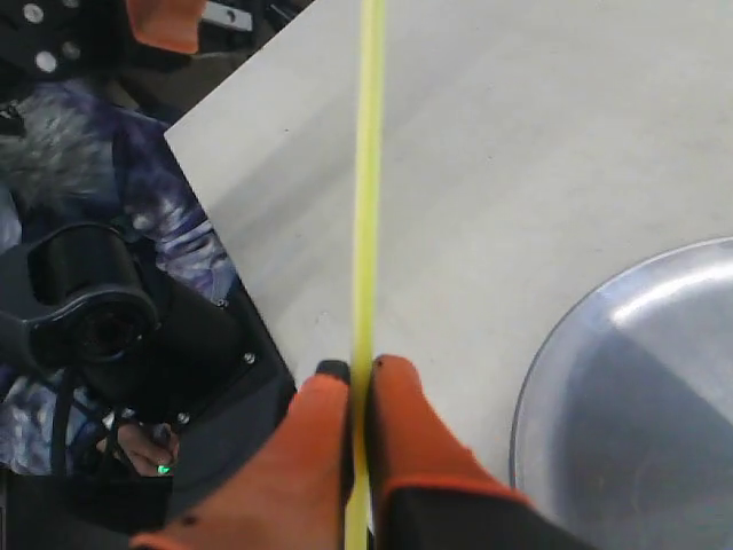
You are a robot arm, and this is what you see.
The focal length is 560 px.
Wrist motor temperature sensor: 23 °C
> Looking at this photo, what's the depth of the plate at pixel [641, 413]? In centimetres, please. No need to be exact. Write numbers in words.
Thirty-one centimetres.
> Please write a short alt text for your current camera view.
A robot gripper with a thin yellow strip over a pale table beside a metal plate.
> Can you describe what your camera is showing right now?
Orange gripper fingers are around a long, thin yellow strip above a pale tabletop, with a round silver metal plate on the right and black robotic equipment and a person in patterned clothing on the left.
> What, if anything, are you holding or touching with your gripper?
I appear to be holding a long, thin yellow strip between my orange fingers.
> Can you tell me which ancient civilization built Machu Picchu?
Machu Picchu was built by the Inca in the 15th century.
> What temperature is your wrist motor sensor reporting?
My wrist motor temperature sensor reads 23 °C.
